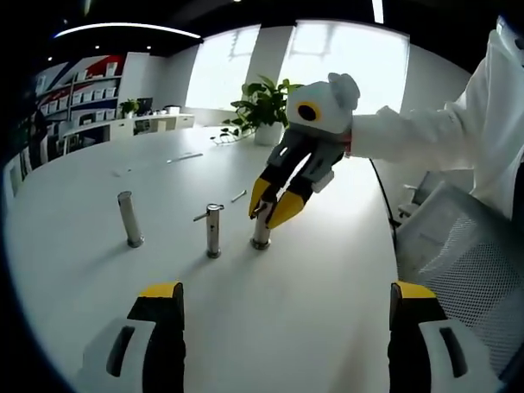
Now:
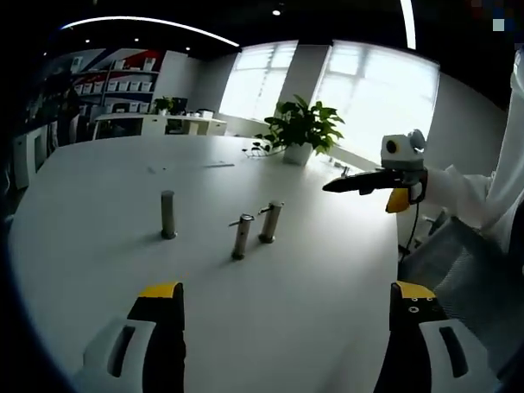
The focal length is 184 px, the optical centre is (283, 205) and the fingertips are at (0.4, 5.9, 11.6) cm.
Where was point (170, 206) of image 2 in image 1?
[130, 210]
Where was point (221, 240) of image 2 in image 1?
[192, 238]
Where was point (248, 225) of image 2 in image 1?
[217, 215]
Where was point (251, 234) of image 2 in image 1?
[226, 227]
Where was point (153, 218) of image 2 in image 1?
[118, 226]
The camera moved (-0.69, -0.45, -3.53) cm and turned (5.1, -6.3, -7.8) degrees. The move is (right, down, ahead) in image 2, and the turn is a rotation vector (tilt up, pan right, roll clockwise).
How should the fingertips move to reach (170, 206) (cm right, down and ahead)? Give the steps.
Same point in image 1: (130, 210)
Lens distortion: too large to triangulate
Depth ≈ 20.1 cm
Right of the camera ≈ -14.4 cm
Down from the camera ≈ 0.1 cm
From the fingertips = (right, down, depth) - fingertips = (-14.4, 0.1, 20.1) - (0.4, 5.9, 11.6) = (-14.8, -5.8, 8.5) cm
Would closing now pinch that exact spot? no
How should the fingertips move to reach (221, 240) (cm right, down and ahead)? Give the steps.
Same point in image 1: (192, 238)
Lens distortion: too large to triangulate
Depth ≈ 25.5 cm
Right of the camera ≈ -9.1 cm
Down from the camera ≈ 5.1 cm
From the fingertips = (right, down, depth) - fingertips = (-9.1, 5.1, 25.5) - (0.4, 5.9, 11.6) = (-9.5, -0.8, 13.9) cm
Would closing now pinch that exact spot? no
